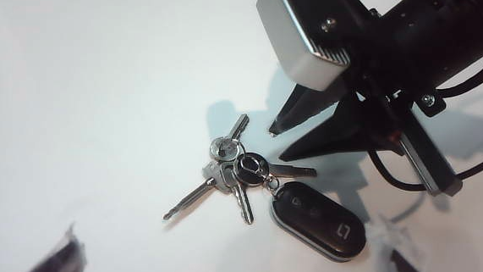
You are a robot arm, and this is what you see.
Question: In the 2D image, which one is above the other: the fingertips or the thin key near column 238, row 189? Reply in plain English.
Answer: In the 2D image, the thin key near column 238, row 189 is above the fingertips.

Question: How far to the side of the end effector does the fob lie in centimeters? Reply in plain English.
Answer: I need to move sideways to line up with the fob, and the move is 3.5cm to the right.

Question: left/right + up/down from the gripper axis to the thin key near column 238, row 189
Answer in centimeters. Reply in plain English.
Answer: In the tool frame, pointing the fingers straight at the thin key near column 238, row 189 calls for a shift of 1.1cm to the left and 11.3cm down.

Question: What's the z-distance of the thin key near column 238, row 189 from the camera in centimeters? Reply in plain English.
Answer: The thin key near column 238, row 189 has a depth from the camera of 28.2cm.

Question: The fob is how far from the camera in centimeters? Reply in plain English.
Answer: From where the picture was taken, the fob is about 26.9cm away.

